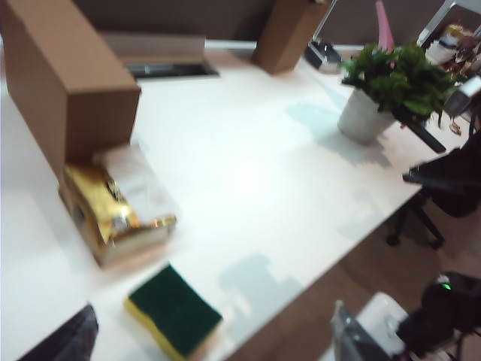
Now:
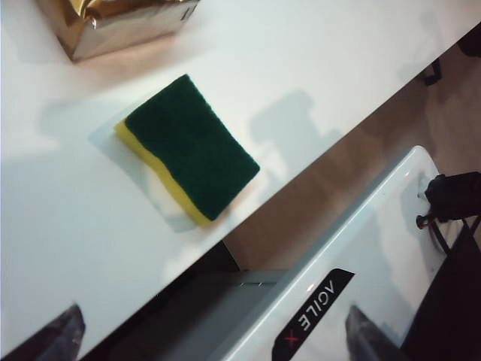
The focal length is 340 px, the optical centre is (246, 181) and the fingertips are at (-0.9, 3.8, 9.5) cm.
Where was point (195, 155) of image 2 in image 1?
[174, 312]
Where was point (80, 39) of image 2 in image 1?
[105, 255]
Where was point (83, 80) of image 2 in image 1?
[106, 278]
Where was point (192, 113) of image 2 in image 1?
[173, 287]
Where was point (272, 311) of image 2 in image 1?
out of view
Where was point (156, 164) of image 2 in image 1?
[149, 323]
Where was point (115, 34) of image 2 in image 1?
[126, 249]
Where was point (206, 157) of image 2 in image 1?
[182, 313]
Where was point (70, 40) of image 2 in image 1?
[100, 257]
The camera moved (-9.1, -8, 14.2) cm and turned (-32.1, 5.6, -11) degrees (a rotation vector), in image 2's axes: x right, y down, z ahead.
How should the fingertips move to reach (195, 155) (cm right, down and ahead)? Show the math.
Match in image 1: (174, 312)
Lens distortion: small
With the camera's turn undone = (174, 312) rotated by (32.1, -5.6, 11) degrees = (136, 97)
Disparity in x = 136 - 195 = -59 px
Pixels from centre = 136 - 246 = -110 px
Depth = (focal length * move right - pixels from centre * move ahead) / disparity = (340 * (-9.1) - (-110) * 14.2) / (-59) = (-3094 - (-1562)) / (-59) = -1532 / (-59) = 26.0 cm
Right of the camera = (x - centre x) * depth / focal length = (195 - 246) * 26.0 / 340 = -3.9 cm
Down from the camera = (y - centre y) * depth / focal length = (155 - 181) * 26.0 / 340 = -2.0 cm
Offset = (right, down, depth) - fingertips = (-3.9, -2.0, 26.0) - (-0.9, 3.8, 9.5) = (-3.0, -5.8, 16.5) cm
Would the fingertips close on that exact spot? no
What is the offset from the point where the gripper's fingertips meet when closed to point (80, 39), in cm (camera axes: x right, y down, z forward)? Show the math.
Match in image 1: (105, 255)
Lens distortion: small
With the camera's turn undone = (105, 255) rotated by (32.1, -5.6, 11) degrees = (60, 22)
Disparity in x = 60 - 80 = -20 px
Pixels from centre = 60 - 246 = -186 px
Depth = (focal length * move right - pixels from centre * move ahead) / disparity = (340 * (-9.1) - (-186) * 14.2) / (-20) = (-3094 - (-2641.2)) / (-20) = -452.8 / (-20) = 22.6 cm
Right of the camera = (x - centre x) * depth / focal length = (80 - 246) * 22.6 / 340 = -11.0 cm
Down from the camera = (y - centre y) * depth / focal length = (39 - 181) * 22.6 / 340 = -9.4 cm
Offset = (right, down, depth) - fingertips = (-11.0, -9.4, 22.6) - (-0.9, 3.8, 9.5) = (-10.1, -13.2, 13.1) cm
Would the fingertips close on that exact spot? no
